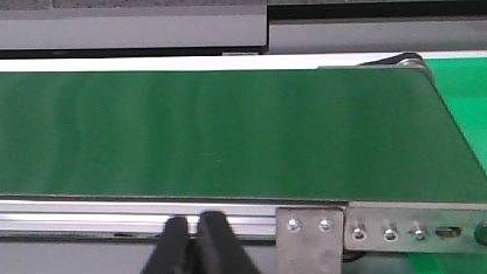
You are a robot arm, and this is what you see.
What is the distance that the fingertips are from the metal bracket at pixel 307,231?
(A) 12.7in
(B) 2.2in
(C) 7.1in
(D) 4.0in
C
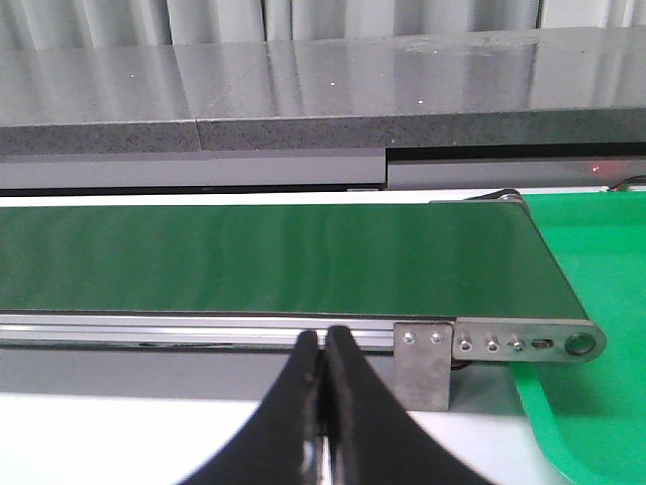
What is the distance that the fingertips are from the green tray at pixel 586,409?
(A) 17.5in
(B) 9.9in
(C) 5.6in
B
